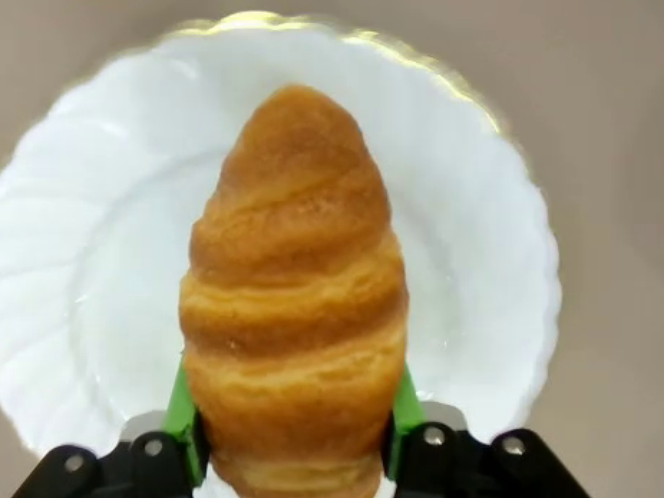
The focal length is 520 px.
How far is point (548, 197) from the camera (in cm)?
17.3
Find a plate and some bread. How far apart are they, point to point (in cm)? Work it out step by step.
Plate: at (66, 296), depth ~ 17.8 cm
Bread: at (294, 312), depth ~ 10.3 cm
Offset in the image plane ~ 7.9 cm
Depth offset = 17.8 - 10.3 = 7.5 cm
Distance = sqrt(offset in the image plane**2 + depth offset**2) = sqrt(7.9**2 + 7.5**2) = 10.9 cm
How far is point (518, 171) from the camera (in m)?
0.154
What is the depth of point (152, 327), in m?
0.185
